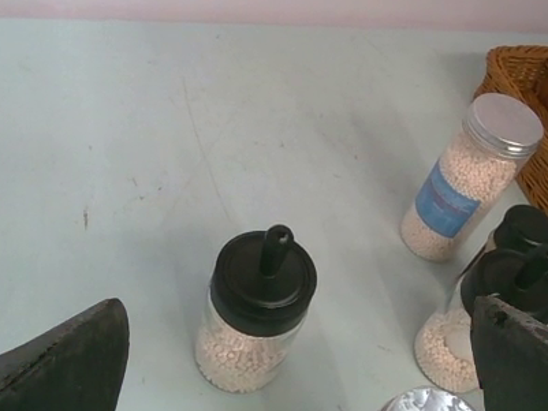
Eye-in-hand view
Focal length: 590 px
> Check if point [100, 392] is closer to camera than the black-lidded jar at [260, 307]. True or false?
True.
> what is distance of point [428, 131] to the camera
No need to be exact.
The z-distance from the camera to point [428, 131] is 639 mm.
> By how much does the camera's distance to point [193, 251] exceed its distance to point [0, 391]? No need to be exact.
The front-to-back separation from point [0, 391] back to point [193, 251] is 390 mm.
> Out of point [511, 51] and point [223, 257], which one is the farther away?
In terms of distance to the camera, between point [511, 51] and point [223, 257] the larger belongs to point [511, 51].
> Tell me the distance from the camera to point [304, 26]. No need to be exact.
Along the camera's viewing axis, point [304, 26] is 716 mm out.
